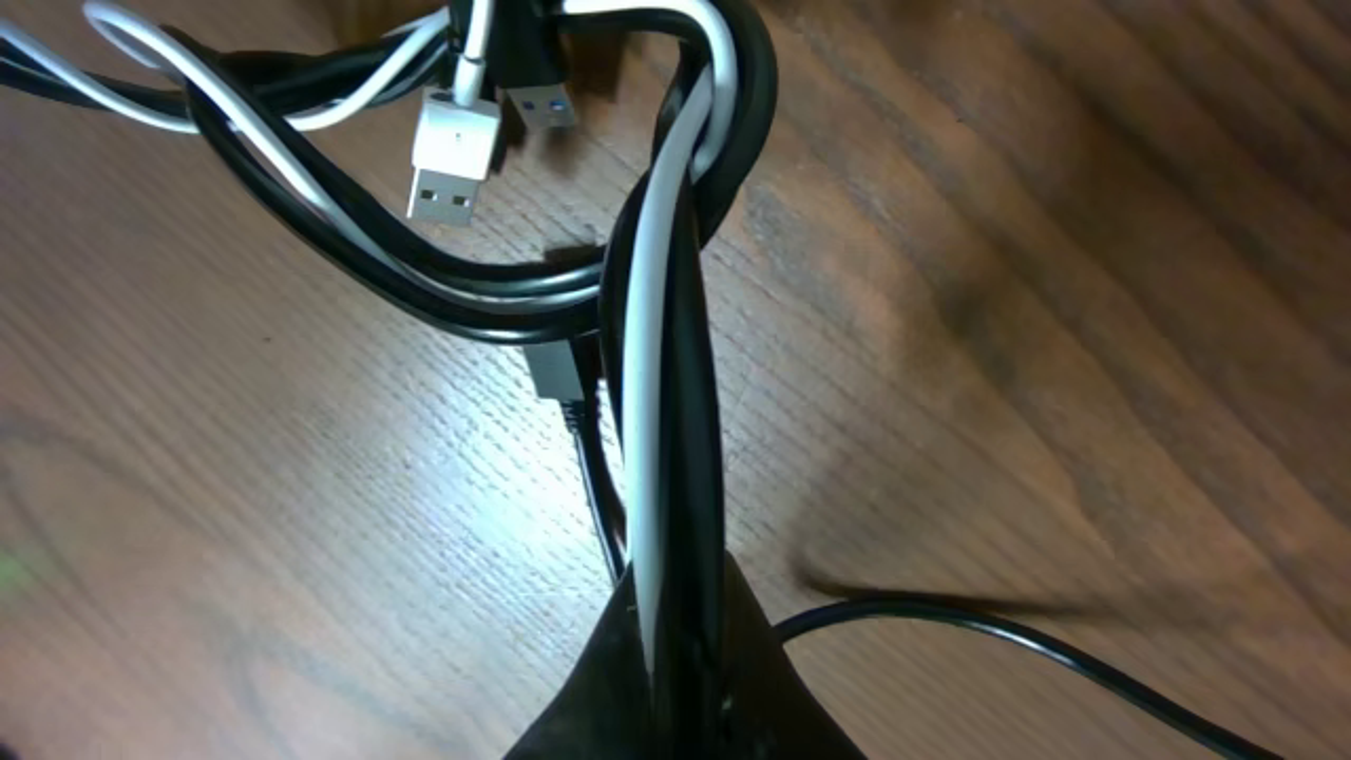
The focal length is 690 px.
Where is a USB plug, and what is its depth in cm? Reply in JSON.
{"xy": [457, 127], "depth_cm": 12.2}
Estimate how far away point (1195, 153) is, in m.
0.121
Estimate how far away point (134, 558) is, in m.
0.238
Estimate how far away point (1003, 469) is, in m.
0.146
